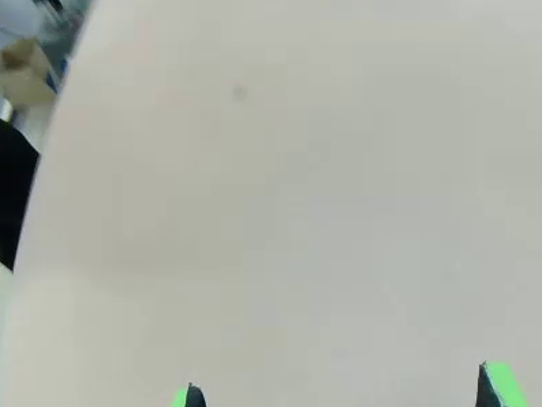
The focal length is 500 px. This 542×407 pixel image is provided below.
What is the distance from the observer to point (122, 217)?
0.474m

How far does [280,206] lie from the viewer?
0.438 meters

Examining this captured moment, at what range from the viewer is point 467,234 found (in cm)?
38.8

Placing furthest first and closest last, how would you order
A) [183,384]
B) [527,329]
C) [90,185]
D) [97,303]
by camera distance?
[90,185]
[97,303]
[183,384]
[527,329]

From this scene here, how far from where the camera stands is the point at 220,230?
0.443 m

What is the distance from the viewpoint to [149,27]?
0.584 meters

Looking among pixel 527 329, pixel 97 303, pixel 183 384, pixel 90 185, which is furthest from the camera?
pixel 90 185

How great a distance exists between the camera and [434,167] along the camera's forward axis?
16.47 inches

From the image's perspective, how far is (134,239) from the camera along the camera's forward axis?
0.461 metres

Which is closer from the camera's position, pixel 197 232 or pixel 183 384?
pixel 183 384

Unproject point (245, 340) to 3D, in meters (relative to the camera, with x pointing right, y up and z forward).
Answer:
(-0.022, -0.112, 0.396)

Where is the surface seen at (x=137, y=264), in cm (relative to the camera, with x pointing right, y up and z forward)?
(-12.5, -5.5, 44.9)

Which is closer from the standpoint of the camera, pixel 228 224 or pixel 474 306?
pixel 474 306

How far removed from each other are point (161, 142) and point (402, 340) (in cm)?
30.4

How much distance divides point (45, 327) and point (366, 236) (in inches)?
12.61

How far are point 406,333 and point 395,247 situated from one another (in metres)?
0.072

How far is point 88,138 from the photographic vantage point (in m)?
0.531

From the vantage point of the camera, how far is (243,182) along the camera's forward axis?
0.456 metres

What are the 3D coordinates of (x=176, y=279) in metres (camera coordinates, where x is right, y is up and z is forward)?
(-0.084, -0.067, 0.433)

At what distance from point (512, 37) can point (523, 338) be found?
0.310 metres

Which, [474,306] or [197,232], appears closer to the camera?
[474,306]

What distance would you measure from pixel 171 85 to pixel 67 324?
273 mm

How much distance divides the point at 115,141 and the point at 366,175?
0.270 m
